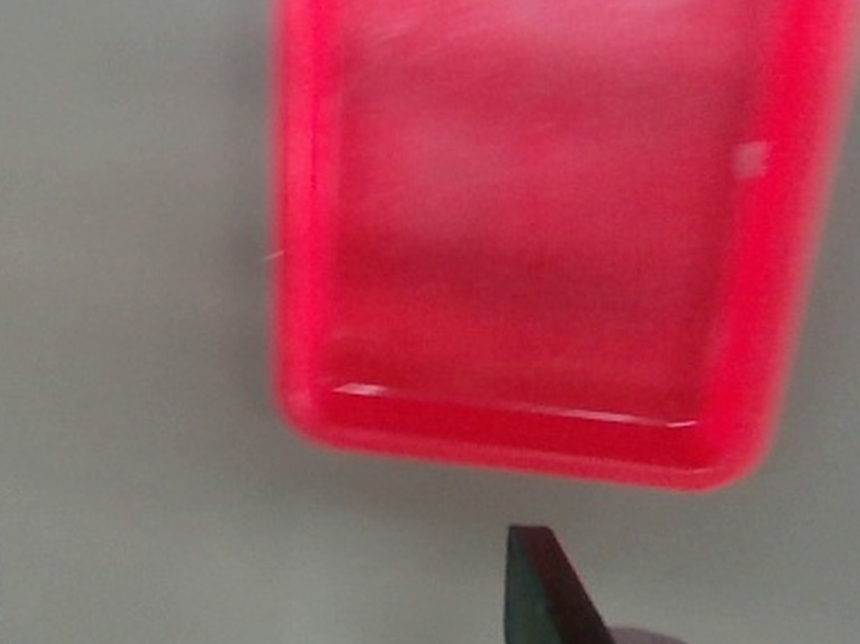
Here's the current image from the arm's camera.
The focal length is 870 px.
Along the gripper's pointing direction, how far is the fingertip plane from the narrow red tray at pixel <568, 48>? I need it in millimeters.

290

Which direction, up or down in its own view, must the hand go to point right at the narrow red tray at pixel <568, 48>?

up

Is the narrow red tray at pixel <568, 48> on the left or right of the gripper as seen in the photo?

right

